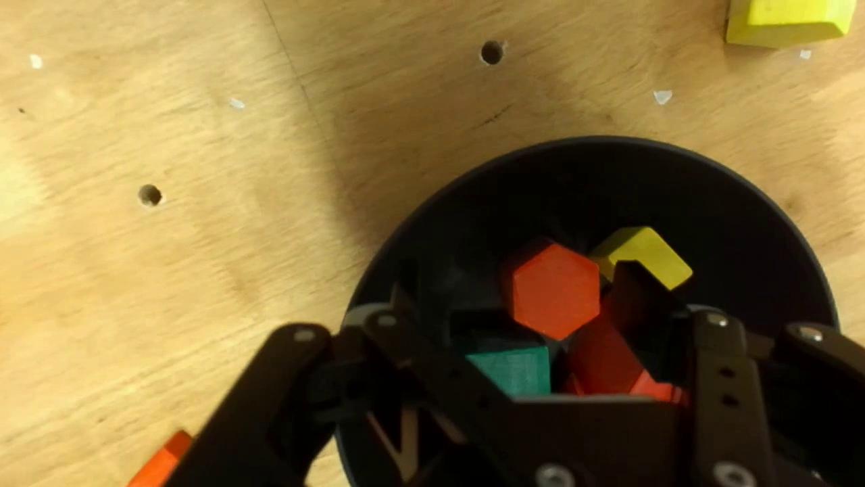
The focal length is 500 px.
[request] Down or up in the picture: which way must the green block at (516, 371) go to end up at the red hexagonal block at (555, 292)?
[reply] up
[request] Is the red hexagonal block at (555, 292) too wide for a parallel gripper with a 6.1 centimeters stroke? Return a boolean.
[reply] false
